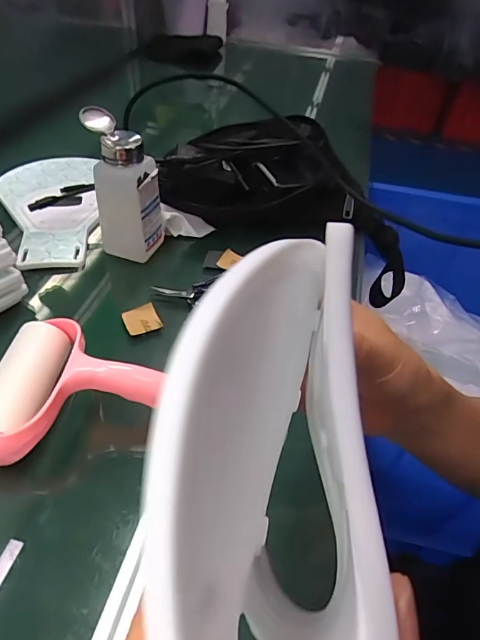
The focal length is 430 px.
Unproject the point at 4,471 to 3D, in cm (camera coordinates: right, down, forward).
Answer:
(-16.6, 10.7, 30.6)

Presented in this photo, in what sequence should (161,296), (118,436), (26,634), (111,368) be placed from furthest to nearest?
(26,634) → (161,296) → (118,436) → (111,368)

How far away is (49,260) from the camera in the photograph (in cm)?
47.0

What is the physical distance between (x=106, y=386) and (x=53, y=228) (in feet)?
0.935

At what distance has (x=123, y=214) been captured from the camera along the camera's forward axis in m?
0.455

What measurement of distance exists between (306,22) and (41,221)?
2.469 meters

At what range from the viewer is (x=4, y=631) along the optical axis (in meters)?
1.138

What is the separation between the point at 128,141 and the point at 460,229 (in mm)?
612

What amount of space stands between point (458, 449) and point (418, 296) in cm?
53.1

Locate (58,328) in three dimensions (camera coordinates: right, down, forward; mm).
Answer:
(-150, 7, 361)

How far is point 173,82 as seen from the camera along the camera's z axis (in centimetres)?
120.2

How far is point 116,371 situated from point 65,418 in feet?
0.199

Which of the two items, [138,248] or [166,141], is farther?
[166,141]

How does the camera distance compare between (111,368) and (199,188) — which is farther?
(199,188)

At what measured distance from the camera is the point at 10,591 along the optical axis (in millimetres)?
1181

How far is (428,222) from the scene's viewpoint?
2.517 ft

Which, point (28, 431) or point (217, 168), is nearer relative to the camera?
point (28, 431)

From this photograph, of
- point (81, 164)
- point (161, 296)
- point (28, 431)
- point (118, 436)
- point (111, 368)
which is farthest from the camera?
point (81, 164)

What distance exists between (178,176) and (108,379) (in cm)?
29.2

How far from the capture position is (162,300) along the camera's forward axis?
44.9 centimetres

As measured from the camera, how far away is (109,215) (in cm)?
46.2

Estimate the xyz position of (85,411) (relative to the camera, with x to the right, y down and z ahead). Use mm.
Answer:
(-124, 74, 349)

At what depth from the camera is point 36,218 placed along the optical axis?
0.525 m
